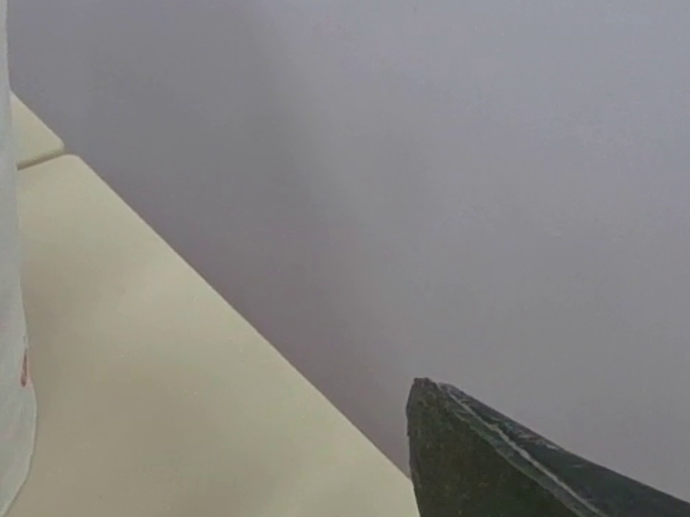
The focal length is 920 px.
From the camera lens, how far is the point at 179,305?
247 millimetres

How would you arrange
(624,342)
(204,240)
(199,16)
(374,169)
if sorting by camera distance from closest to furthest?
1. (624,342)
2. (374,169)
3. (199,16)
4. (204,240)

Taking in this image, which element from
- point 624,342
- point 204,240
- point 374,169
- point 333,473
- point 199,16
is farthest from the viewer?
point 204,240

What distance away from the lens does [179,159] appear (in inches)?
23.20

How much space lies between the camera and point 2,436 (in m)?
0.17

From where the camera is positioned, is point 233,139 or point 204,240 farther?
point 204,240

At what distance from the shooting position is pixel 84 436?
8.12 inches

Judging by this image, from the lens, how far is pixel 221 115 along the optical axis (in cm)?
54.8

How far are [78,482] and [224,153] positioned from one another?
38.2 centimetres

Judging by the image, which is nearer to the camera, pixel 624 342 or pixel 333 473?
pixel 333 473

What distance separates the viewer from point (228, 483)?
20.4 centimetres

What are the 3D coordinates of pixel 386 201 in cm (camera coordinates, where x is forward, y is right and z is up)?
(49.8, 1.9, 3.0)

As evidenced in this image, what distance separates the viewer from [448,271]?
49.2 cm

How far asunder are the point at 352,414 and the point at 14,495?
0.41m

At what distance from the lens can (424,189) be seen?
1.578ft

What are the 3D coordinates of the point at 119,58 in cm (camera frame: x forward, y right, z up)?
(58.6, -14.8, 13.1)

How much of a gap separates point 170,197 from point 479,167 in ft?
0.78

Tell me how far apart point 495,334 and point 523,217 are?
0.229ft

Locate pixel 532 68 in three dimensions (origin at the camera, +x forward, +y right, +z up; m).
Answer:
(0.420, 0.077, 0.082)

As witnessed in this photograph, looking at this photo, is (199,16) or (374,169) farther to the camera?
(199,16)

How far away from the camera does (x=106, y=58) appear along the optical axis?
59.4 cm

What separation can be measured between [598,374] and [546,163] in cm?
10.6

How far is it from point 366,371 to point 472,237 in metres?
0.13
